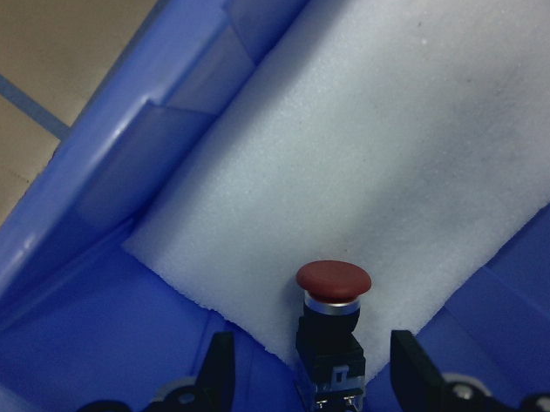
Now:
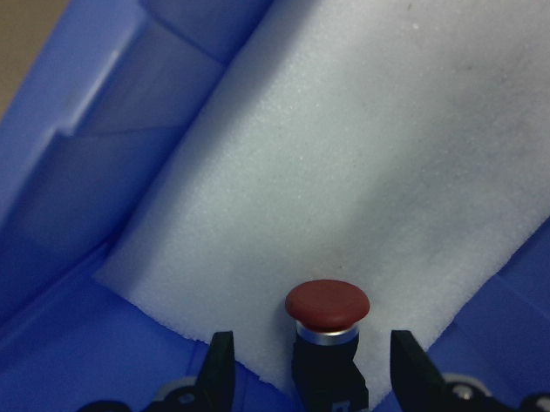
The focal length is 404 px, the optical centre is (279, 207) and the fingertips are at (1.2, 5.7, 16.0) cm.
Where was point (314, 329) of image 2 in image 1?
[321, 299]
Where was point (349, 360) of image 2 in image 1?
[350, 332]
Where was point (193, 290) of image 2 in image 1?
[212, 263]
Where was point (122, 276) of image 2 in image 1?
[148, 247]
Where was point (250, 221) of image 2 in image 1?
[268, 204]
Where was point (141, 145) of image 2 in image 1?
[186, 127]
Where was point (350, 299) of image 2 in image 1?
[354, 276]
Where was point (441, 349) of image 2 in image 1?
[432, 332]
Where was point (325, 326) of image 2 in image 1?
[331, 297]
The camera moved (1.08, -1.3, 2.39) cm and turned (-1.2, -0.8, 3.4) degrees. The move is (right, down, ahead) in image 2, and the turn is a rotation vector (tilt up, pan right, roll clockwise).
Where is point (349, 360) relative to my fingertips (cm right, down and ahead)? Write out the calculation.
Match in image 1: (350, 332)
Lens distortion: small
Corrected for the turn = (350, 332) rotated by (1.2, 0.8, -3.4) degrees = (362, 319)
Parallax in y = 319 - 360 = -41 px
Pixels from centre = 319 - 207 = 112 px
Depth = (focal length * move down - pixels from centre * move ahead) / parallax = (404 * (-1.3) - 112 * 2.39) / (-41) = (-525.2 - 267.68) / (-41) = -792.88 / (-41) = 19.3 cm
Right of the camera = (x - centre x) * depth / focal length = (349 - 279) * 19.3 / 404 = 3.3 cm
Down from the camera = (y - centre y) * depth / focal length = (360 - 207) * 19.3 / 404 = 7.3 cm
Offset = (right, down, depth) - fingertips = (3.3, 7.3, 19.3) - (1.2, 5.7, 16.0) = (2.1, 1.6, 3.3) cm
Would the fingertips close on that exact spot? no
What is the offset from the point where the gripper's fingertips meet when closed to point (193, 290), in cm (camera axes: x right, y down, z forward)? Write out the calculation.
Match in image 1: (212, 263)
Lens distortion: small
Corrected for the turn = (212, 263) rotated by (1.2, 0.8, -3.4) degrees = (221, 258)
Parallax in y = 258 - 290 = -32 px
Pixels from centre = 258 - 207 = 51 px
Depth = (focal length * move down - pixels from centre * move ahead) / parallax = (404 * (-1.3) - 51 * 2.39) / (-32) = (-525.2 - 121.89) / (-32) = -647.09 / (-32) = 20.2 cm
Right of the camera = (x - centre x) * depth / focal length = (193 - 279) * 20.2 / 404 = -4.3 cm
Down from the camera = (y - centre y) * depth / focal length = (290 - 207) * 20.2 / 404 = 4.1 cm
Offset = (right, down, depth) - fingertips = (-4.3, 4.1, 20.2) - (1.2, 5.7, 16.0) = (-5.5, -1.6, 4.2) cm
Would the fingertips close on that exact spot? no
